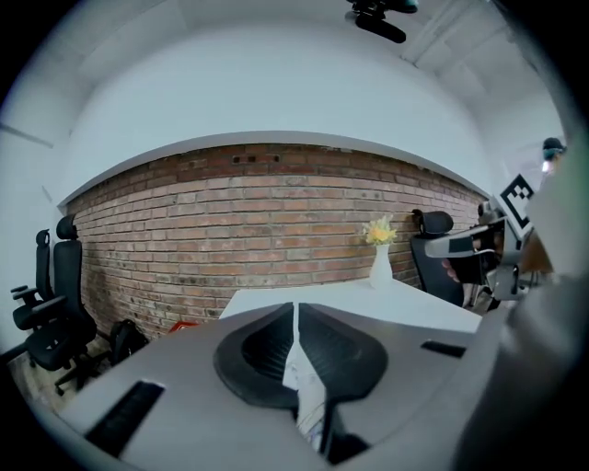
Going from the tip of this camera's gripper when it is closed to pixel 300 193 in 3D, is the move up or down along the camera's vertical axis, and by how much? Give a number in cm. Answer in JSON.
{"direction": "up", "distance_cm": 25.5}

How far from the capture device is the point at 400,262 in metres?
0.725

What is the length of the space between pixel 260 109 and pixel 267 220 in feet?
1.648

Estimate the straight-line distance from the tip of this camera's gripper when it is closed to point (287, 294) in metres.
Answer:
0.514

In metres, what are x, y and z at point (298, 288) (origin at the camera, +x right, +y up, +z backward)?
(0.023, -0.252, -0.642)

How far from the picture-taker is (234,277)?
62.4 centimetres

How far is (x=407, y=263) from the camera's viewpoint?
73.3 cm

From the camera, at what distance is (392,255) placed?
0.714 m

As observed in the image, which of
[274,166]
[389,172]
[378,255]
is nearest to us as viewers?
[378,255]

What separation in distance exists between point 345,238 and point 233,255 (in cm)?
55.2

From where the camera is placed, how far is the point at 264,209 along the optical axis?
627 mm

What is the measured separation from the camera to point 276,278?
0.645 meters

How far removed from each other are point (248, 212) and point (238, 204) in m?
0.060

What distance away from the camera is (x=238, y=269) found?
0.625 meters

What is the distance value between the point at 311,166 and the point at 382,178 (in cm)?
42.5

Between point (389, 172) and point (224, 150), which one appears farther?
point (389, 172)

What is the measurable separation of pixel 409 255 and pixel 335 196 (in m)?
0.618

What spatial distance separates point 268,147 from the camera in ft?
2.013

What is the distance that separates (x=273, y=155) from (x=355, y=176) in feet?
1.426

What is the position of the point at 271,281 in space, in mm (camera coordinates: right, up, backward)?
(-109, -221, -643)

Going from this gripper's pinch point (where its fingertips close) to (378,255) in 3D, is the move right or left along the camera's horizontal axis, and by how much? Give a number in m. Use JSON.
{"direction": "right", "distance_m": 0.368}

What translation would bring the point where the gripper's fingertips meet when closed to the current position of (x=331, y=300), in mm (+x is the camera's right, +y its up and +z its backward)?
(143, -202, -402)

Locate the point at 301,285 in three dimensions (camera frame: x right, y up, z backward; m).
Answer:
(0.038, -0.245, -0.660)

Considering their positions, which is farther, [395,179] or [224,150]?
[395,179]

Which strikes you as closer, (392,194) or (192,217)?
(192,217)

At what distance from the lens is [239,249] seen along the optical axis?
0.622 meters

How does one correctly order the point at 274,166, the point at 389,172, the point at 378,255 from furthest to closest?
the point at 389,172 > the point at 274,166 > the point at 378,255
